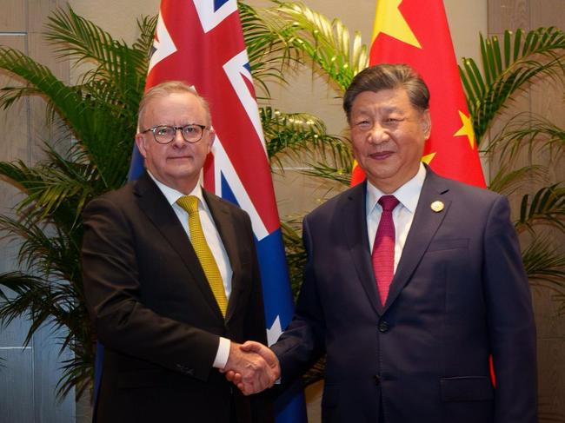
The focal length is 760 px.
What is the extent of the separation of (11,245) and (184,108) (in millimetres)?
2754

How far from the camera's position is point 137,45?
14.5ft

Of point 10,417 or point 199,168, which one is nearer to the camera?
point 199,168

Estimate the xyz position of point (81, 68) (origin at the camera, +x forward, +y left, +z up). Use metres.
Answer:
(4.86, 1.28, 0.92)

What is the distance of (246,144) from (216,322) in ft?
3.44

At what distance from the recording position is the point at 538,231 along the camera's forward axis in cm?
501

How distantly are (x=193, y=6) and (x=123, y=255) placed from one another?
4.34 feet

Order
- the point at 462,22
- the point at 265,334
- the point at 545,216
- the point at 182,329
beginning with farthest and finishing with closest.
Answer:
the point at 462,22 > the point at 545,216 > the point at 265,334 > the point at 182,329

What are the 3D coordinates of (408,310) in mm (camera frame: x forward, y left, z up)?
(2234, -368, -291)

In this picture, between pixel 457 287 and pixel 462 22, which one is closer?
pixel 457 287

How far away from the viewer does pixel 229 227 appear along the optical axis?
2494 mm

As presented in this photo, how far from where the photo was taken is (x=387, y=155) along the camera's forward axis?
2.43 meters

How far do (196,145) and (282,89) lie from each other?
2659 mm

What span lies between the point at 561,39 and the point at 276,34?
4.89 ft

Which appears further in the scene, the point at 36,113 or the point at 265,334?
the point at 36,113

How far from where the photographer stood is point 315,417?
16.2 feet

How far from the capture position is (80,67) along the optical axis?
4.87 metres

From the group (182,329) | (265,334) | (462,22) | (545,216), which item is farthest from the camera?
(462,22)

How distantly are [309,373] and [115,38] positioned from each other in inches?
97.1

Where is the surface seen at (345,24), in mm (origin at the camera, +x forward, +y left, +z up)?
(5004, -414, 1227)

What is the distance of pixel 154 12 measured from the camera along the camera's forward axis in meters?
4.87

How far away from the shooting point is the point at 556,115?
5.05 m

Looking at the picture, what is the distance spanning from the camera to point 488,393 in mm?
2209
